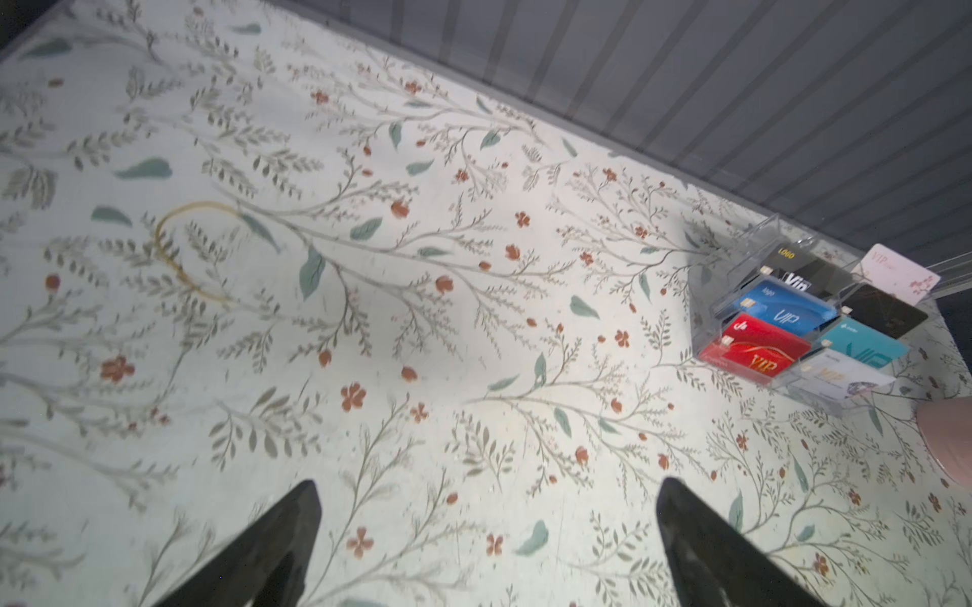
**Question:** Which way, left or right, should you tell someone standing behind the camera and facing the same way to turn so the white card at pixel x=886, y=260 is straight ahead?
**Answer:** right

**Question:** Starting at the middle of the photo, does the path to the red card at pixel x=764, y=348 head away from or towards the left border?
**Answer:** away from

